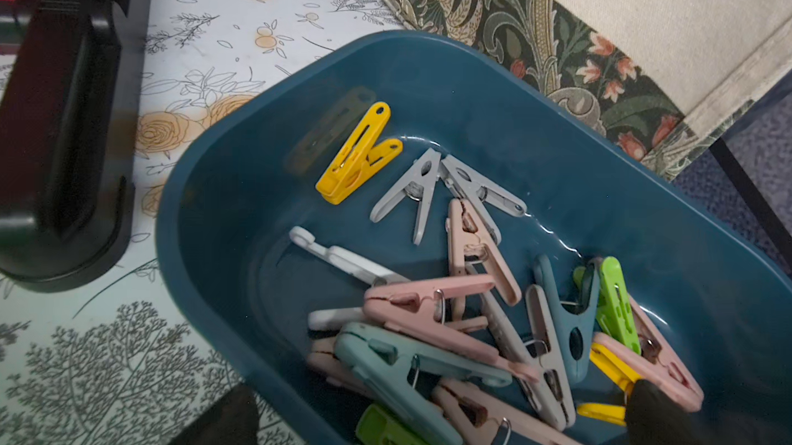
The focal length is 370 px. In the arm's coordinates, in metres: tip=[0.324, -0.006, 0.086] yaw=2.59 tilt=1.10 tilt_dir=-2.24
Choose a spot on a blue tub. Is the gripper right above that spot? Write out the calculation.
Blue tub: pixel (679, 258)
Where the gripper would land: (410, 421)
Offset right in the picture ≈ 0.126 m
Offset up in the picture ≈ 0.067 m
Picture right, in the arm's axes = (cos(yaw), sin(yaw)) = (cos(2.59), sin(2.59)) = (-0.852, 0.524)
Picture up, in the arm's axes = (-sin(yaw), cos(yaw)) = (-0.524, -0.852)
Move = offset right * picture right + offset up * picture up = 0.126 * (-0.852, 0.524) + 0.067 * (-0.524, -0.852) = (-0.142, 0.009) m
New position = tip + move = (0.324, -0.006) + (-0.142, 0.009) = (0.182, 0.003) m
Distance to move = sqrt((-0.142)^2 + 0.009^2) = 0.142 m
Lined up (within 0.02 m)? 0.142 >= 0.02, so no
